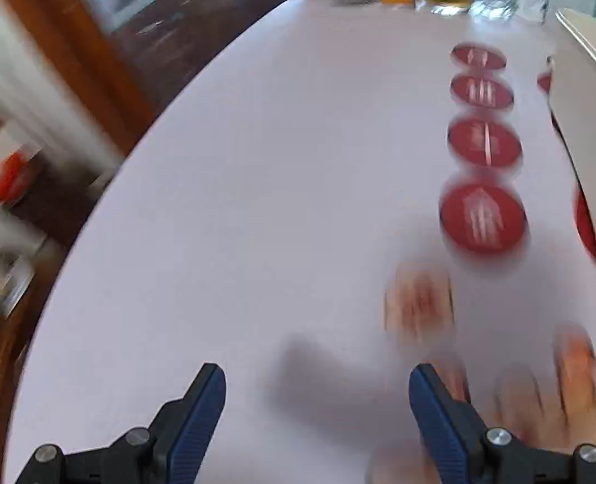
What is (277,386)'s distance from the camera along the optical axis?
156 mm

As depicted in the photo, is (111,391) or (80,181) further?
(80,181)

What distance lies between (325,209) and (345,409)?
0.12 metres

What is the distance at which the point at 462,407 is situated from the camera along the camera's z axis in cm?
8.0

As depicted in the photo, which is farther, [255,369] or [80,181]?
[80,181]

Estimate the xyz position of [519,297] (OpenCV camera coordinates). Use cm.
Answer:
(11.4, 2.6, 14.6)

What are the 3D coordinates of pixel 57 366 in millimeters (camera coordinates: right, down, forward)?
(-187, 88, 199)

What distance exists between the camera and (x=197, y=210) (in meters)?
0.23

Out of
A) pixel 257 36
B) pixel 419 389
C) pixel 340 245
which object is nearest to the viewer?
pixel 419 389

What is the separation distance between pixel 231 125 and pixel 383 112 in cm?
12.7

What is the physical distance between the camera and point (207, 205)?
0.23m

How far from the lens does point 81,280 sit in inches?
9.23

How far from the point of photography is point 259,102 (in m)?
0.29

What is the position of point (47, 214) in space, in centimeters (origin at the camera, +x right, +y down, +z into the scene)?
(-85.2, -11.9, 92.3)

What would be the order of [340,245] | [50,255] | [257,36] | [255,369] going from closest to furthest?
[255,369] → [340,245] → [257,36] → [50,255]

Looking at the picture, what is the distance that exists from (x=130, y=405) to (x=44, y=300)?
1073 millimetres

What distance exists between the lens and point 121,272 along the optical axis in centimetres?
22.5

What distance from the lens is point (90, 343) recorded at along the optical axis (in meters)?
0.20

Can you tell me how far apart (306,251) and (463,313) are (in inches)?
3.63

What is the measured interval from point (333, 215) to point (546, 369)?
0.15 meters

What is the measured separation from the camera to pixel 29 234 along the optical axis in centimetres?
100.3

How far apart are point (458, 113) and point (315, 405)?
0.23m

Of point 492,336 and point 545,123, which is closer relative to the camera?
point 492,336
